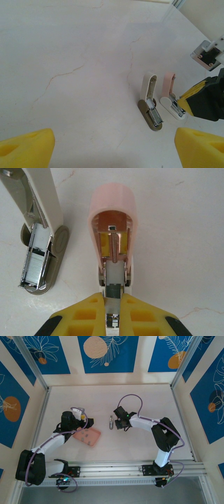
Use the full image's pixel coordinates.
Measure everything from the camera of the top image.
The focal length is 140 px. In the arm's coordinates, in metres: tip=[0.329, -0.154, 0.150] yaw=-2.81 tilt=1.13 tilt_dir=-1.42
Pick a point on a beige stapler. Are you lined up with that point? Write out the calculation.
Beige stapler: pixel (152, 114)
Spot straight below the gripper: (81, 162)
Gap right in the picture ~ 0.121 m
Gap up in the picture ~ 0.083 m
Picture right, in the arm's axes = (cos(yaw), sin(yaw)) = (cos(-2.81), sin(-2.81)) = (-0.946, -0.326)
Picture up, in the arm's axes = (-sin(yaw), cos(yaw)) = (0.326, -0.946)
Move = gap right * picture right + gap up * picture up = 0.121 * (-0.946, -0.326) + 0.083 * (0.326, -0.946) = (-0.087, -0.118) m
New position = tip + move = (0.329, -0.154) + (-0.087, -0.118) = (0.242, -0.272) m
Length of the move = sqrt((-0.087)**2 + (-0.118)**2) = 0.147 m
Lined up (within 0.02 m)? 0.147 >= 0.02, so no
